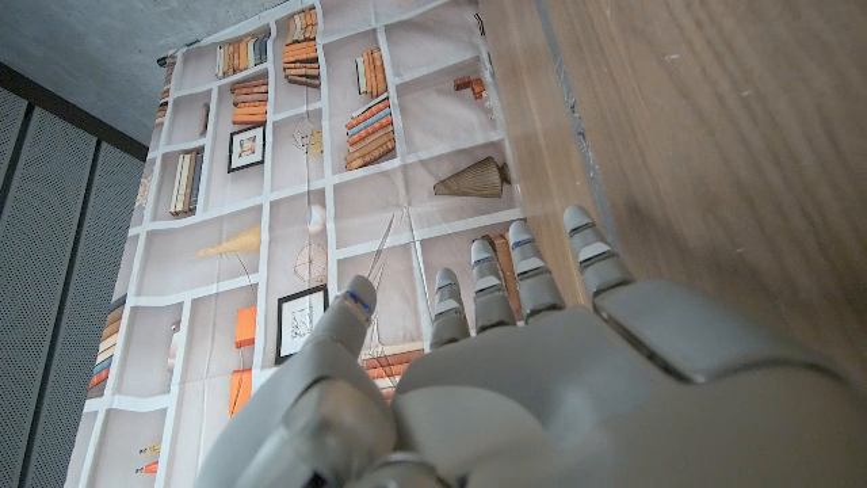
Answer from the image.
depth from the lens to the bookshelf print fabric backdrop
65.3 cm
